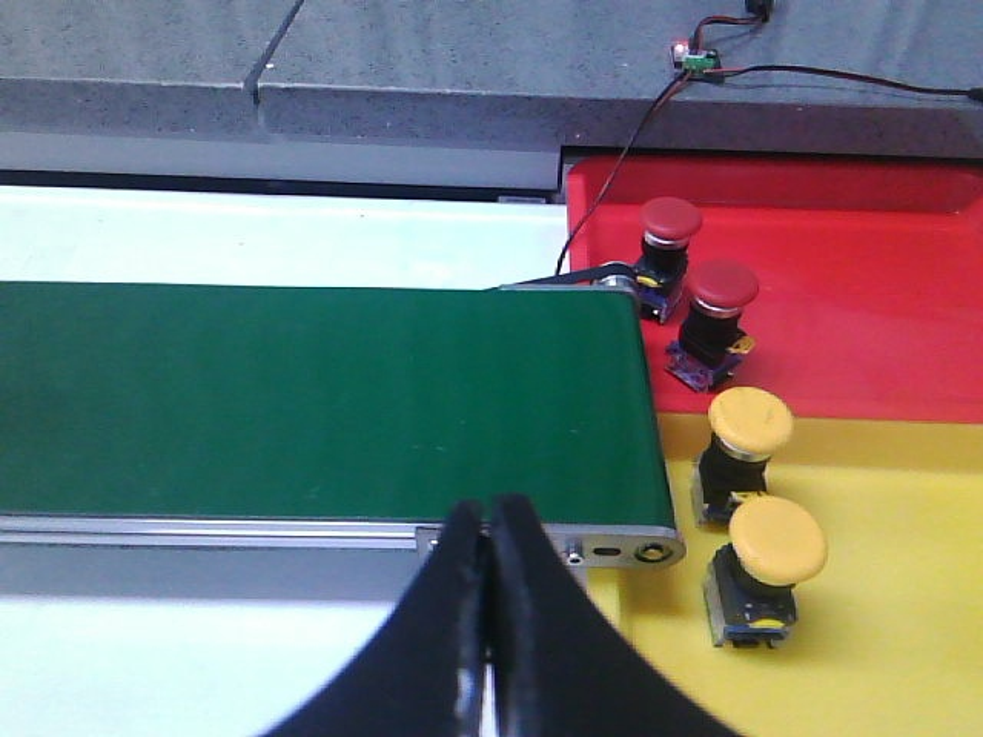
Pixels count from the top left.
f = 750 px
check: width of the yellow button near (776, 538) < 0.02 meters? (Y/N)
N
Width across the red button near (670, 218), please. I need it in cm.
3.5
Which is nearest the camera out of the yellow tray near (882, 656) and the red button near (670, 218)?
yellow tray
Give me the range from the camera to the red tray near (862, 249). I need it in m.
0.554
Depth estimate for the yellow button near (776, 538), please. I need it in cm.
30.4
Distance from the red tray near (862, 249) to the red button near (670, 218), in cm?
19.0
